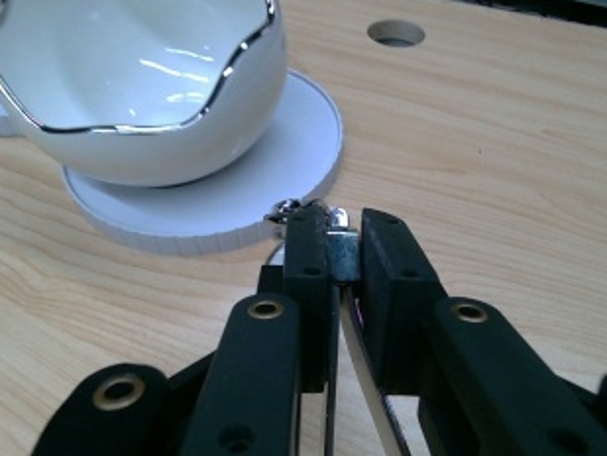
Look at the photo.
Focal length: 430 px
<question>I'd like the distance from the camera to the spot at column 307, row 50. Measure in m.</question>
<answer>0.348</answer>
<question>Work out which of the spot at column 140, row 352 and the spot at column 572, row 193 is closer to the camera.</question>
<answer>spot at column 140, row 352</answer>
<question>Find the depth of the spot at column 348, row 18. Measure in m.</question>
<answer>0.382</answer>
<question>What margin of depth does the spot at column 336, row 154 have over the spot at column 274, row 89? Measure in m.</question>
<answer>0.046</answer>
